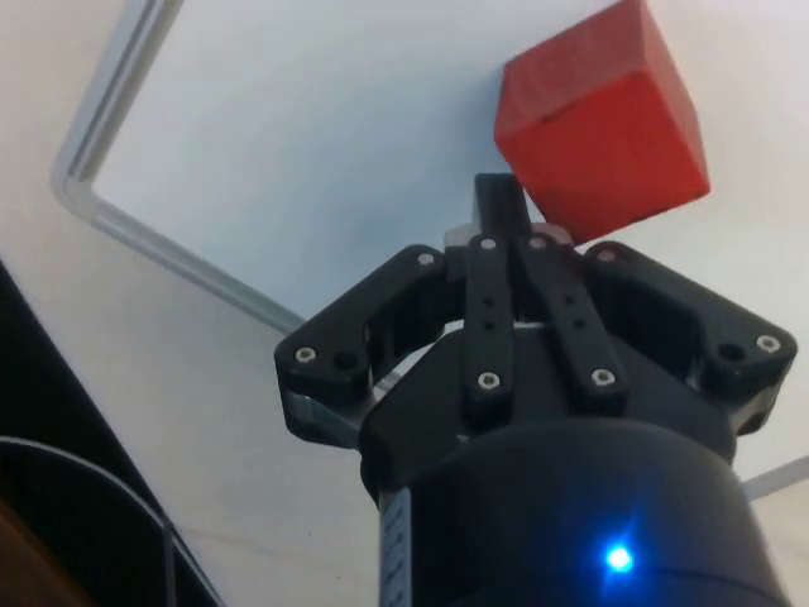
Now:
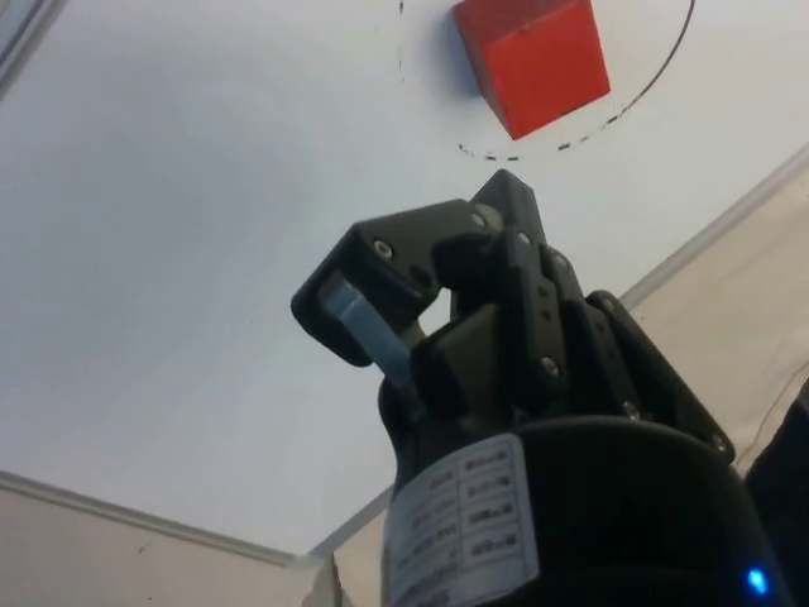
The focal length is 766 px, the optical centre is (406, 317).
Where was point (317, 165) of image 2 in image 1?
out of view
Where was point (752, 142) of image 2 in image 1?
out of view
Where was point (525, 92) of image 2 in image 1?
out of view
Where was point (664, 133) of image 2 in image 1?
out of view
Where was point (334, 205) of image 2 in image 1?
out of view
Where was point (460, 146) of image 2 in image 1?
out of view
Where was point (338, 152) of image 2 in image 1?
out of view
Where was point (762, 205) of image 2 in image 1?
out of view
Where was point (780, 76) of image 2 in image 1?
out of view
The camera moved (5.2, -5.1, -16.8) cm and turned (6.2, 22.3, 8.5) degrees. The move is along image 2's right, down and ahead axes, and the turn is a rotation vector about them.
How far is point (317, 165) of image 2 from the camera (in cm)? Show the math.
In image 1: out of view, so can't triangulate
Depth by eye ≈ 41.2 cm
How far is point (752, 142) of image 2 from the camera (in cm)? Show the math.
In image 1: out of view, so can't triangulate
Depth by eye ≈ 47.1 cm
